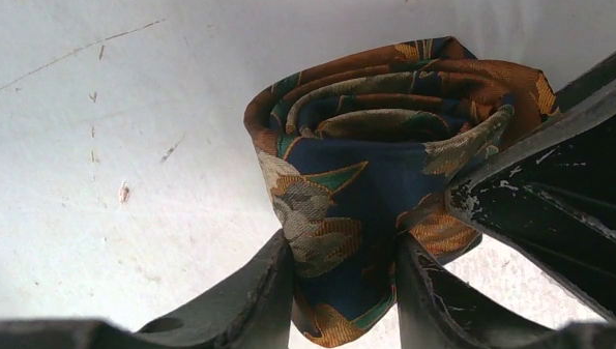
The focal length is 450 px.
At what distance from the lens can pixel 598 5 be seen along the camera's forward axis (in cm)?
15.1

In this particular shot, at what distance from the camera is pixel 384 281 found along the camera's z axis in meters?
0.127

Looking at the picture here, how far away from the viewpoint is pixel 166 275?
221mm

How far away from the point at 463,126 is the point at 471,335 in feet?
0.279

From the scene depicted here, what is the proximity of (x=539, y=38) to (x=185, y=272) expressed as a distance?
18.4 cm

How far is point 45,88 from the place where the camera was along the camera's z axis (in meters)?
0.200

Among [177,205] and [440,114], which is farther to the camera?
[177,205]

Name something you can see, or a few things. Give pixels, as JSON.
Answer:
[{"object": "rolled tie", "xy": [379, 136]}]

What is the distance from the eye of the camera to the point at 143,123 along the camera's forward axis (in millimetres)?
197

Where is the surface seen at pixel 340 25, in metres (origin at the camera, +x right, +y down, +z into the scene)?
(0.013, -0.057, 0.170)

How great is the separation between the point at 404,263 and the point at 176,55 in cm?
12.5

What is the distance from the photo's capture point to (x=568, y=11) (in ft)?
0.504

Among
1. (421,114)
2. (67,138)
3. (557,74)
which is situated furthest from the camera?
(67,138)

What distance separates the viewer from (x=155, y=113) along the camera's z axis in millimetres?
195

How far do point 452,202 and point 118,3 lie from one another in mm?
148

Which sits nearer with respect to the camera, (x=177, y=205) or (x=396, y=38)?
(x=396, y=38)

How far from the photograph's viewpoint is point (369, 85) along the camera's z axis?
0.494 ft

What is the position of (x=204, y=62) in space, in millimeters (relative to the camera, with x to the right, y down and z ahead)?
(-41, -45, 184)
